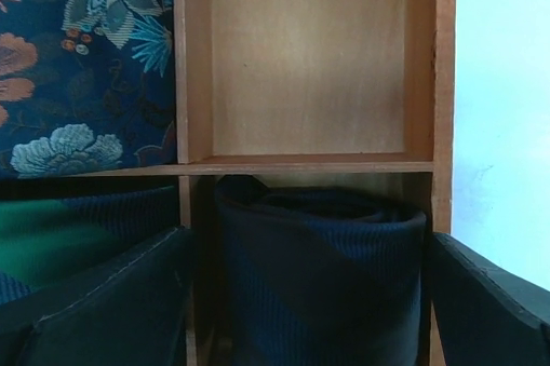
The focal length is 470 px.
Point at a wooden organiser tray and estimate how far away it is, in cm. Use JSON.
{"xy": [316, 0], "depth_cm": 19.2}
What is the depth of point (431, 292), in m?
0.14
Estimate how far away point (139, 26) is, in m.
0.13
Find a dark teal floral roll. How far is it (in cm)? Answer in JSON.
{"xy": [23, 63], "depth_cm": 11.0}
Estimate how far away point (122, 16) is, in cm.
12.6
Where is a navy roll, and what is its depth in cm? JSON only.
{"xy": [322, 243], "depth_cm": 12.5}
